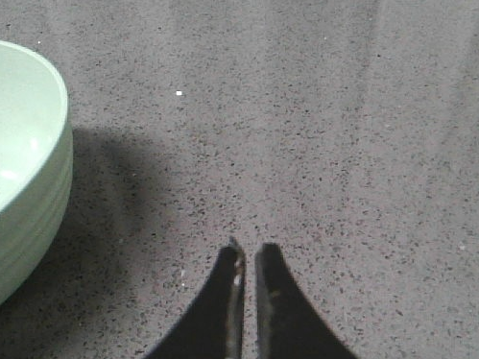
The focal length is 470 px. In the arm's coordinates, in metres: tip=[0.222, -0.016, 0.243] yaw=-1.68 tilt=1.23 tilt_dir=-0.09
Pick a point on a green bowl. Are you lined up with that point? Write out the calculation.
Green bowl: pixel (4, 151)
Going straight down, the gripper lands: below the image
Offset right in the image ≈ -0.163 m
Offset up in the image ≈ 0.173 m
Image right, in the arm's axes = (cos(yaw), sin(yaw)) = (cos(-1.68), sin(-1.68)) = (-0.109, -0.994)
Image up, in the arm's axes = (-sin(yaw), cos(yaw)) = (0.994, -0.109)
Move = offset right × image right + offset up × image up = -0.163 × (-0.109, -0.994) + 0.173 × (0.994, -0.109) = (0.190, 0.143) m
Target = tip + move = (0.222, -0.016) + (0.190, 0.143) = (0.412, 0.127) m
Length of the move = √(0.190² + 0.143²) = 0.238 m
Lined up (within 0.02 m)? 0.238 ≥ 0.02, so no
